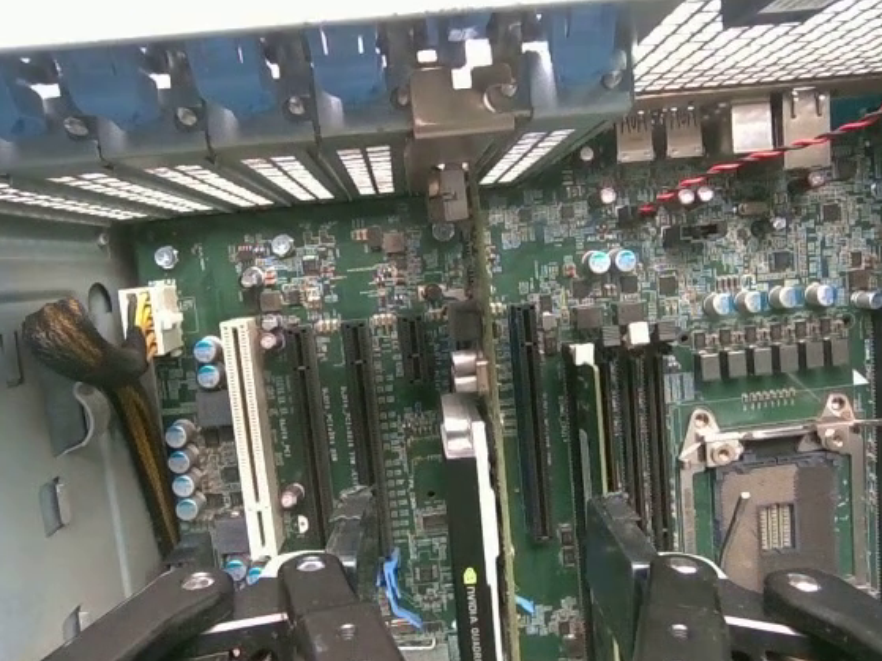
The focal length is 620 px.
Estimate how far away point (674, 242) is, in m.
0.233
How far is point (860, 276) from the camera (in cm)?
24.0
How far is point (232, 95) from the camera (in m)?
0.108
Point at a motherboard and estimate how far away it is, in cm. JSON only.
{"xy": [671, 347], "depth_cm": 22.5}
